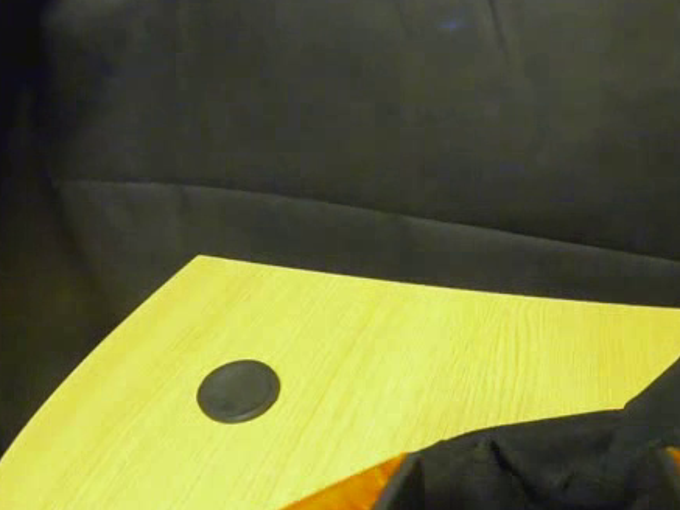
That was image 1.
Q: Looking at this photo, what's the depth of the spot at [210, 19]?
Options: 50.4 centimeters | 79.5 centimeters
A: 50.4 centimeters
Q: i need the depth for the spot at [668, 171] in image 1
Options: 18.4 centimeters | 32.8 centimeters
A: 32.8 centimeters
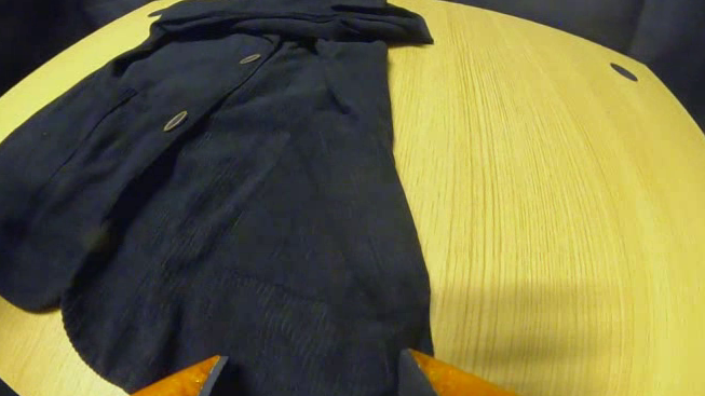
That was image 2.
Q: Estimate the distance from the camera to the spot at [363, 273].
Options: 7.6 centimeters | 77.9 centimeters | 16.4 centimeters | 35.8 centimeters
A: 16.4 centimeters
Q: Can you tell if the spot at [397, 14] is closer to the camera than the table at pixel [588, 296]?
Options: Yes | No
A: No
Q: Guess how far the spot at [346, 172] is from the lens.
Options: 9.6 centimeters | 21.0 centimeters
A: 21.0 centimeters
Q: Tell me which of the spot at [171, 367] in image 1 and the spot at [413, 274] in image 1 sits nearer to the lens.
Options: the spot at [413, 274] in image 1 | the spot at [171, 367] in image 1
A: the spot at [171, 367] in image 1
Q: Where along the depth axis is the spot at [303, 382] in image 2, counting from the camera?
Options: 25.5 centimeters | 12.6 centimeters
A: 12.6 centimeters
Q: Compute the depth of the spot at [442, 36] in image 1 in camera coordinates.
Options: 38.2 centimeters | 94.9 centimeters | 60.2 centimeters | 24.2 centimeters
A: 38.2 centimeters
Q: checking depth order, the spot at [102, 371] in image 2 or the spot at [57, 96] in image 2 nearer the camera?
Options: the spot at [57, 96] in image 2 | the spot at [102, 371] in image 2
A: the spot at [102, 371] in image 2
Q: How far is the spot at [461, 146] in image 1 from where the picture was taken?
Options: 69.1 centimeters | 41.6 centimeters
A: 41.6 centimeters
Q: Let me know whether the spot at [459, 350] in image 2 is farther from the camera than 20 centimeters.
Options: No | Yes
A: No
